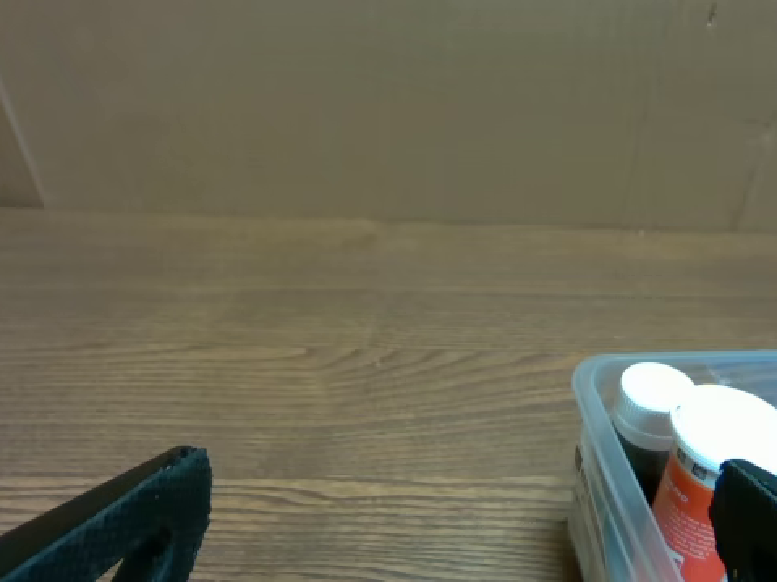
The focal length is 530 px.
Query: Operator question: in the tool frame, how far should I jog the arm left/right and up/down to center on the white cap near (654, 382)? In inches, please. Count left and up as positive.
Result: (-3.0, -1.9)
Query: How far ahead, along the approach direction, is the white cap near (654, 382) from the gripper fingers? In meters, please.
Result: 0.097
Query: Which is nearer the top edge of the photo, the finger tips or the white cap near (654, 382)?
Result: the white cap near (654, 382)
